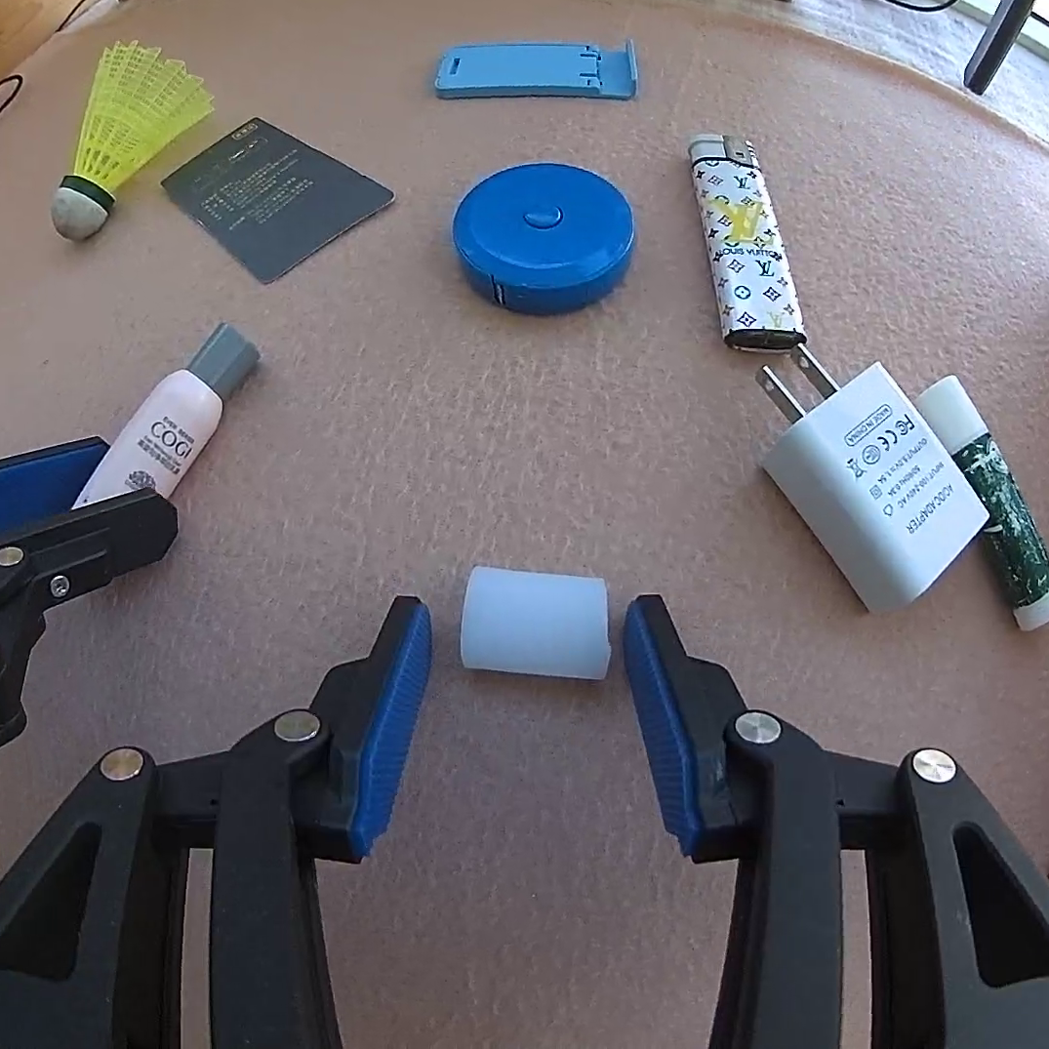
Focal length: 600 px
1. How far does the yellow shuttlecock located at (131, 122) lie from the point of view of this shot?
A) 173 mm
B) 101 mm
A
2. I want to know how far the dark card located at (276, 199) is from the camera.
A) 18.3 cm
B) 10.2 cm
A
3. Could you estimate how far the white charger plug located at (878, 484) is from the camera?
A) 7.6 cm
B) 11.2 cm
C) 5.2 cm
B
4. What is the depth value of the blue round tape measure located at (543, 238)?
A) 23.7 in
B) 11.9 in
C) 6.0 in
C
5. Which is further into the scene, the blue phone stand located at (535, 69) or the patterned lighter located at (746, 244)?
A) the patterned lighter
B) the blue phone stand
B
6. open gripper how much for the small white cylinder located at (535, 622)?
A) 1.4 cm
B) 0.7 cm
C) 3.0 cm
C
